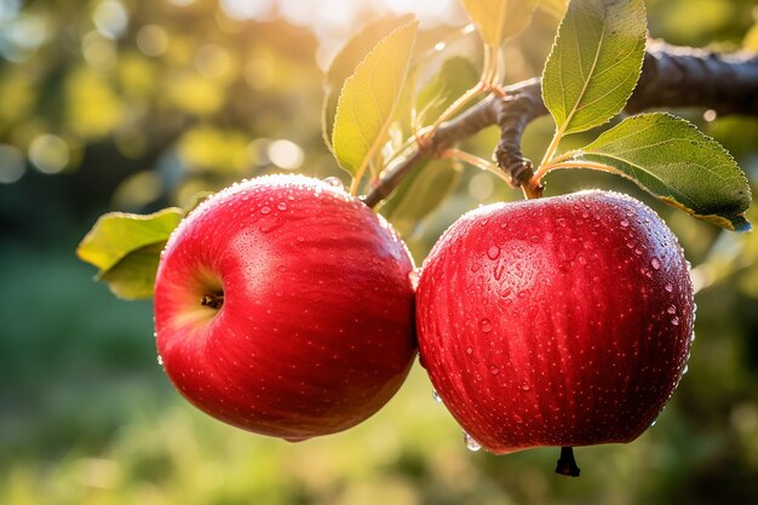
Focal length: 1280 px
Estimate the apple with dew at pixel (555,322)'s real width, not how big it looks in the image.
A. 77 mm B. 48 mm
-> A.
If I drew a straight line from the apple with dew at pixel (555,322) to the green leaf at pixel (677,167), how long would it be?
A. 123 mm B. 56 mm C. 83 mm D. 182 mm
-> B.
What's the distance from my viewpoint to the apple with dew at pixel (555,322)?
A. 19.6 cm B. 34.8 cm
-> B.
